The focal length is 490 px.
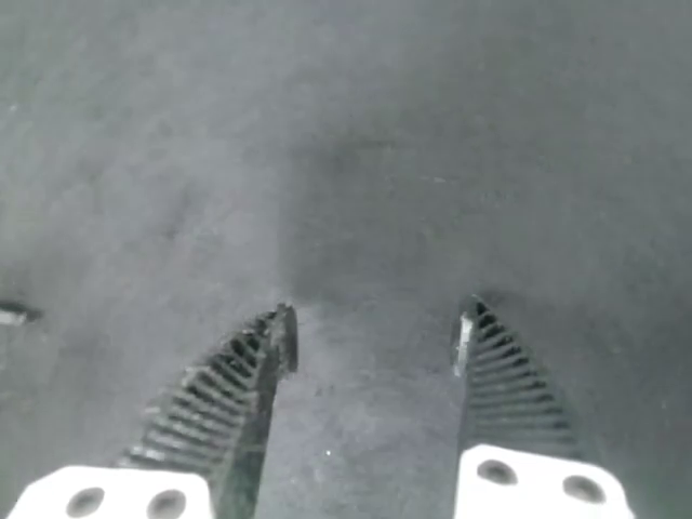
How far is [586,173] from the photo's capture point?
0.120 metres

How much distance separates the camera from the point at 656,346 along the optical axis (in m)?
0.127

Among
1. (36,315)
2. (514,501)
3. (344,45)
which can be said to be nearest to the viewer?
(514,501)

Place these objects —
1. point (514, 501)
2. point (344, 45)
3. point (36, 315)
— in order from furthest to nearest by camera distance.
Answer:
point (36, 315)
point (344, 45)
point (514, 501)

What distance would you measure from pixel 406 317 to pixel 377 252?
0.019 m

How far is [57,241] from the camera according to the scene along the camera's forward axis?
0.442ft

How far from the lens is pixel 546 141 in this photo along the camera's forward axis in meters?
0.120

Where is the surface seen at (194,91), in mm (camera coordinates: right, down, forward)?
(-37, -41, 124)

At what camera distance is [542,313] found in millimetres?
128

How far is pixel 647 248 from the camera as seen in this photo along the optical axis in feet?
0.402

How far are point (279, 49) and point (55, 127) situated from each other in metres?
0.062

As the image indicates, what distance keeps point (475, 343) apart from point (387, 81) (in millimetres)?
65

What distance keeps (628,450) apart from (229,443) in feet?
0.365

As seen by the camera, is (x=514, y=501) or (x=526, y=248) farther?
(x=526, y=248)

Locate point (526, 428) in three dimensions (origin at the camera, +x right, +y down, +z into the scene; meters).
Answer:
(0.032, 0.031, 0.086)

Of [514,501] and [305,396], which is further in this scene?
[305,396]

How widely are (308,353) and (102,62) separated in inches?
3.62

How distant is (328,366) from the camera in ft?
0.444

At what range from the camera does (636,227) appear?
0.122 metres

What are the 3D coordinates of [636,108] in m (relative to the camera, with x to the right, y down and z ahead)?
(0.070, -0.034, 0.117)

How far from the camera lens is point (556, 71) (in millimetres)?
117

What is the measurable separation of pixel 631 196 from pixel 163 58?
12.0cm

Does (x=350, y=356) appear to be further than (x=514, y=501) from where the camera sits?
Yes
